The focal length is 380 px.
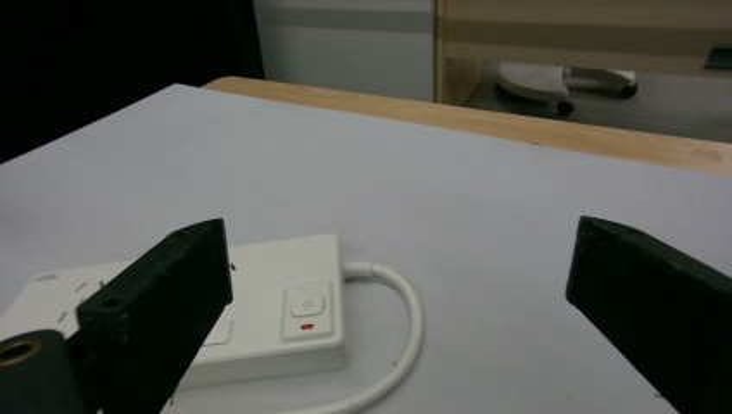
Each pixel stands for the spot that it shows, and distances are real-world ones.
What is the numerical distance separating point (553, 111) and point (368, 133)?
1439 millimetres

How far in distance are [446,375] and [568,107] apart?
1.665 meters

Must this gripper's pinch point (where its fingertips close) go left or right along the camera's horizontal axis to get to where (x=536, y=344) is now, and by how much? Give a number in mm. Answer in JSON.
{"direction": "right", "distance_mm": 85}

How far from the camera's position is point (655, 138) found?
0.378m

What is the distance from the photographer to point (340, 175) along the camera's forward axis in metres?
0.353

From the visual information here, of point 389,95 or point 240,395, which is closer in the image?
point 240,395

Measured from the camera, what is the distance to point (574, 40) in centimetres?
114.9

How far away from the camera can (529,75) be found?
5.491 ft

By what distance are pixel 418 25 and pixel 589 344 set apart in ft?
4.352

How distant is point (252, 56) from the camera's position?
148.9 centimetres

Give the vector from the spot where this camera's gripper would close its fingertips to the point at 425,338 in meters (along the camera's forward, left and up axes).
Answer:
(0.103, -0.026, -0.070)

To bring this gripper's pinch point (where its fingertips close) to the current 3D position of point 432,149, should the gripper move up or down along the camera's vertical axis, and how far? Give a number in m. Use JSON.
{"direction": "up", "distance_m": 0.064}

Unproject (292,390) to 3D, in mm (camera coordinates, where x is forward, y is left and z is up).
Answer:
(200, 39, -99)

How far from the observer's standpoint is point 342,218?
0.306m

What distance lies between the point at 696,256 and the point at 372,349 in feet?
0.712

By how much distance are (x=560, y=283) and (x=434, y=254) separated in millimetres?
81

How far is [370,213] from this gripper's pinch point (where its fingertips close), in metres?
0.195

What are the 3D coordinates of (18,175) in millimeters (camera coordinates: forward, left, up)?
(420, 391, 36)

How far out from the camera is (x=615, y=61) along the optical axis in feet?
3.707

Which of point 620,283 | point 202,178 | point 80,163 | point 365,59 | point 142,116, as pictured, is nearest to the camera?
point 620,283

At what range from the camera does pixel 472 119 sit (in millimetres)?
445

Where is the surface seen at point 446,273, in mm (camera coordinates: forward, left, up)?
(252, -54, -45)

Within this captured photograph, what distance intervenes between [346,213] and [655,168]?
265mm

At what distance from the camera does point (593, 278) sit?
3.41 inches

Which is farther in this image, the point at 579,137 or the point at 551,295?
the point at 579,137

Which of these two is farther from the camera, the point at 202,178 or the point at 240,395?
the point at 202,178

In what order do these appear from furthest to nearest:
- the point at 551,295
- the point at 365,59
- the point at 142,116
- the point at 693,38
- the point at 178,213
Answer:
the point at 365,59 → the point at 693,38 → the point at 142,116 → the point at 178,213 → the point at 551,295
